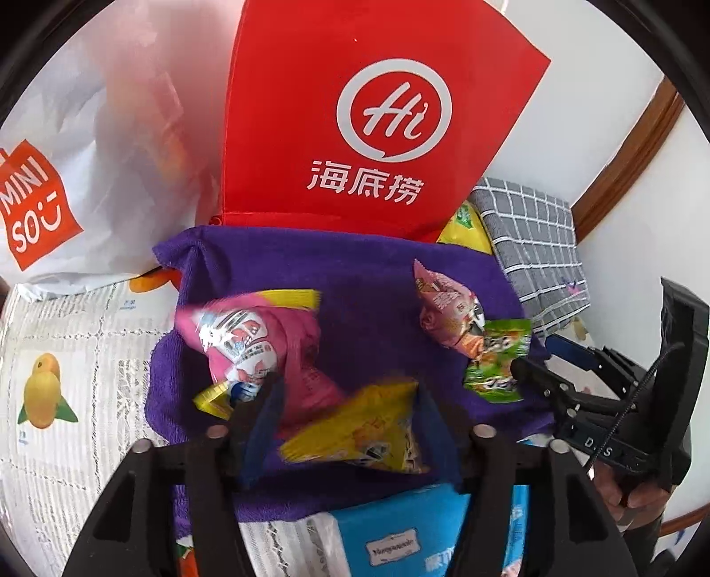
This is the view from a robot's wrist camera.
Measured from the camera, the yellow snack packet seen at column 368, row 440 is 11.7 centimeters away.
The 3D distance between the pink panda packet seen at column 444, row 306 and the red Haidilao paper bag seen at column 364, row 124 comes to 14.9 centimeters.
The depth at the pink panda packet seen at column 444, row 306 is 20.8 centimeters.
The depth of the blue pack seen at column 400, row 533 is 9.7 centimeters.
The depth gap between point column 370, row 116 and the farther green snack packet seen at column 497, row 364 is 6.1 centimeters.
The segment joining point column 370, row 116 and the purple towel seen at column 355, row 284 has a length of 14.4 centimeters.
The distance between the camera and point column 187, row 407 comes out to 12.4 centimeters.
